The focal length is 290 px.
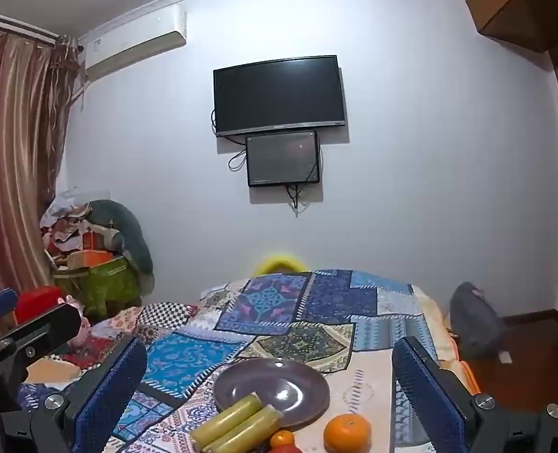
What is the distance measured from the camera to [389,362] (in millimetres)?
485

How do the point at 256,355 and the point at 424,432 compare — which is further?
the point at 256,355

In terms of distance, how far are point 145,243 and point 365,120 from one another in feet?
5.05

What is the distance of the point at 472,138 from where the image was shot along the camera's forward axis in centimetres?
143.4

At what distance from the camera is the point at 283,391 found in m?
0.44

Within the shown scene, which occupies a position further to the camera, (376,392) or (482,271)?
(482,271)

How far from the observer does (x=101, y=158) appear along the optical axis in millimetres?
1820

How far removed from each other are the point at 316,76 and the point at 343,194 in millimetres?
698

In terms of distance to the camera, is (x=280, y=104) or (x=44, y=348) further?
(x=280, y=104)

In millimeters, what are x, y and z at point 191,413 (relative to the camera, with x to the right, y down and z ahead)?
(-139, 293, 378)

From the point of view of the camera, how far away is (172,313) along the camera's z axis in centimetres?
110.4

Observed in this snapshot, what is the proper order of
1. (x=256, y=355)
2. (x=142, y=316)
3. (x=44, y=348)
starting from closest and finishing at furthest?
1. (x=44, y=348)
2. (x=256, y=355)
3. (x=142, y=316)

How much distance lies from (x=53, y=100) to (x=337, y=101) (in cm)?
204.3

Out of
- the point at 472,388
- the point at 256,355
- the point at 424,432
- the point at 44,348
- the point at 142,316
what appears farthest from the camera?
the point at 142,316

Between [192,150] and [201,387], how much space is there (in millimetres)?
1528

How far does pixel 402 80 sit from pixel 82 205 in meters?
2.24

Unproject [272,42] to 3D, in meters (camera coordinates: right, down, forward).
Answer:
(-0.031, -1.156, 1.556)

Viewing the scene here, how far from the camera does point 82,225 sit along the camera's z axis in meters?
1.64

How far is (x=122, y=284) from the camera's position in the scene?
64.34 inches

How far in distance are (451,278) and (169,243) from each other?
1800 millimetres

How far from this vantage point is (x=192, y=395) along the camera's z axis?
0.43 meters

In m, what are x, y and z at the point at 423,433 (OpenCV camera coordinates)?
(0.205, 0.277, 0.289)

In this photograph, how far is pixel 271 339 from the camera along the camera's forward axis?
666 millimetres
